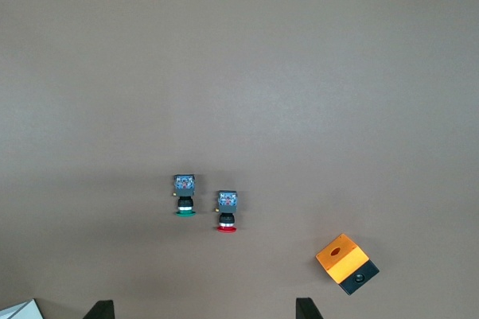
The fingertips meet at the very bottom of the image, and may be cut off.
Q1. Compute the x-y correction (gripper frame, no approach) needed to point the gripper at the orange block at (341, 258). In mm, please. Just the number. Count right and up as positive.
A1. (220, -102)

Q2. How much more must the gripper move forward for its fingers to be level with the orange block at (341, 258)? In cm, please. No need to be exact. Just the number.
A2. 37

